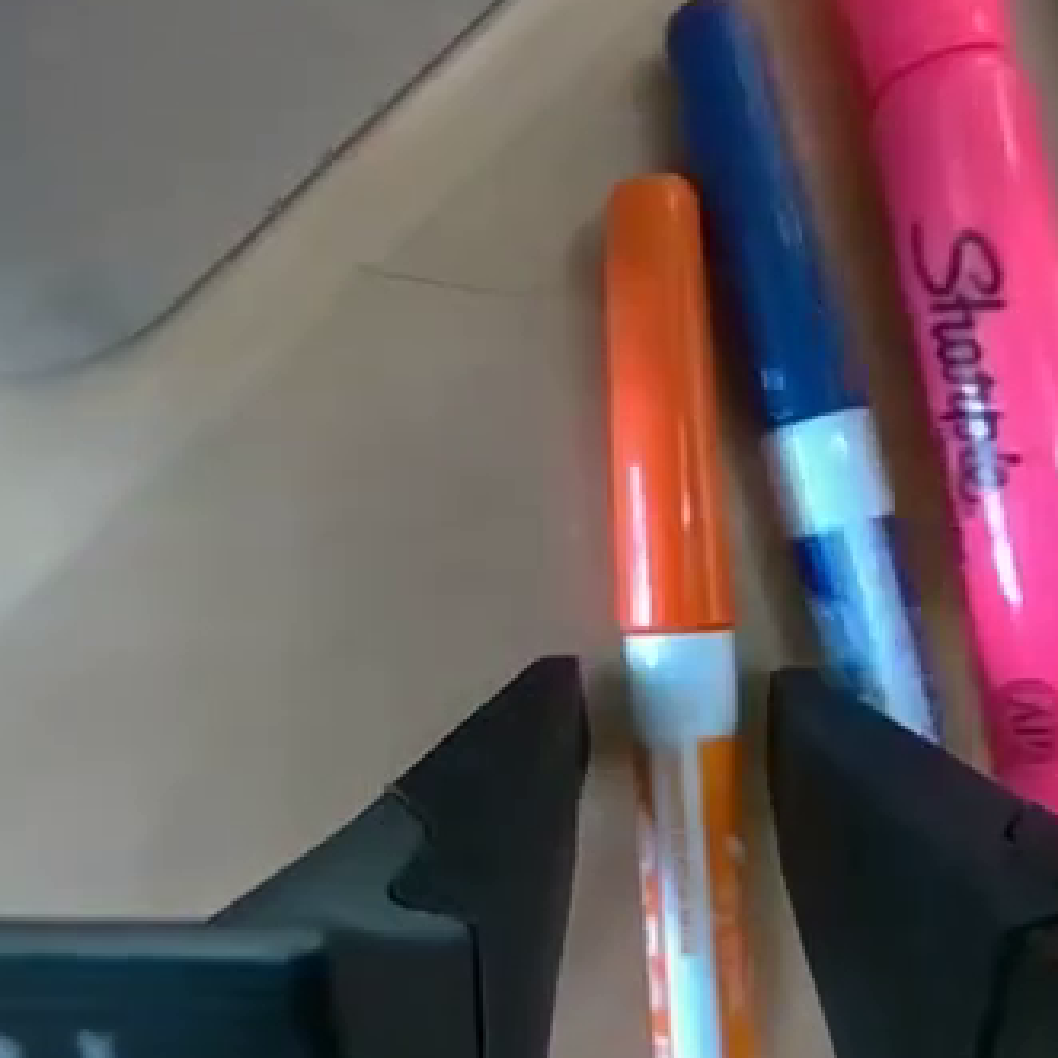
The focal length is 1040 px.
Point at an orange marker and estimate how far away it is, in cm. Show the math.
Position in the image: (663, 375)
Opposite edges: (623, 645), (732, 638)
Size in pixels = sqrt((732 - 623)^2 + (645 - 638)^2) = 109 px
True size ≈ 1.1 cm
Distance from the camera = focal length * true size / size in pixels = 1040 * 1.1 / 109 = 10.5 cm
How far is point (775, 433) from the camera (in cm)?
10.6
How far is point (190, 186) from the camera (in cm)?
9.0
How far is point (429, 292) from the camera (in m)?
0.109
